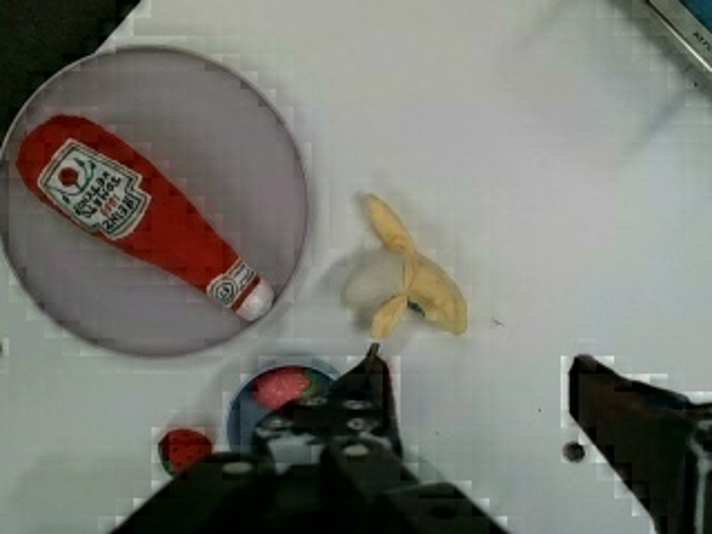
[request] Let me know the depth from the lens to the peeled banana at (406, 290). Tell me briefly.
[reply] Somewhere near 56.7 cm.
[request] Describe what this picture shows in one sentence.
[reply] A dark robot gripper reaches over a white table with a toy ketchup bottle on a round grey plate, a partly peeled toy banana, a red toy strawberry and a small blue container with a pinkish-red item in it.
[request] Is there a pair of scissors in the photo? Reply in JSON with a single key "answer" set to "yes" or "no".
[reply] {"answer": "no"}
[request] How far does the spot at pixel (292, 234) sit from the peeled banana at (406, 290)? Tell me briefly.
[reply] roughly 10.6 cm
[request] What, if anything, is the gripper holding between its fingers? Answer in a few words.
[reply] Nothing, its fingers are open.
